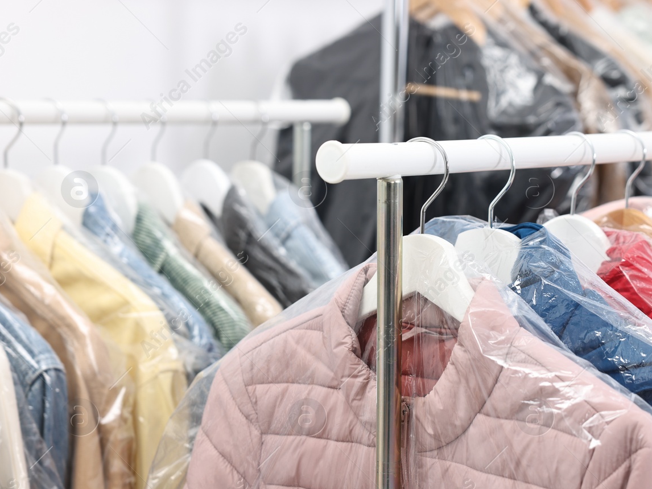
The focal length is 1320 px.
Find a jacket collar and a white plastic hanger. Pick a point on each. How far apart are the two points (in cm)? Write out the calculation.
Jacket collar: pixel (456, 376), depth: about 125.5 cm
White plastic hanger: pixel (428, 265), depth: about 129.1 cm
Gap in the image plane: about 11.0 cm
Depth gap = 129.1 - 125.5 = 3.6 cm
Total distance = sqrt(gap in the image plane^2 + depth gap^2) = sqrt(11.0^2 + 3.6^2) = 11.6 cm
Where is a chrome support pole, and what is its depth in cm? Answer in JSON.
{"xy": [389, 377], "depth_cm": 126.4}
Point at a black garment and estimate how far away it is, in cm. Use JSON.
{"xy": [439, 121], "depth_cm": 221.7}
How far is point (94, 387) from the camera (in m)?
1.524
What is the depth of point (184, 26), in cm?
240.2
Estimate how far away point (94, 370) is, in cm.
152.1
